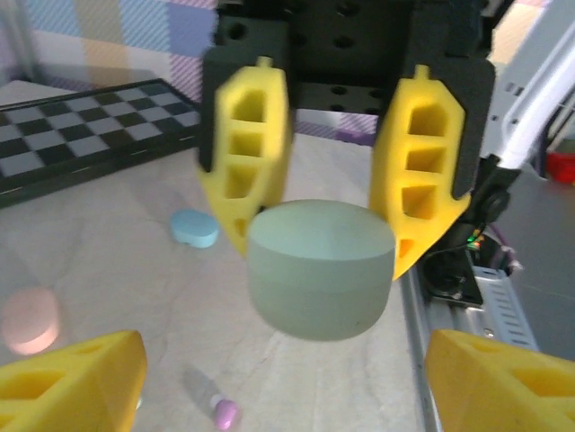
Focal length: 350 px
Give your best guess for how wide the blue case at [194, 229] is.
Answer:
4.3 cm.
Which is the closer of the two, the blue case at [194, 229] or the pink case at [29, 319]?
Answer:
The pink case.
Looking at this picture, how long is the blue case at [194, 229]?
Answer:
6.1 cm.
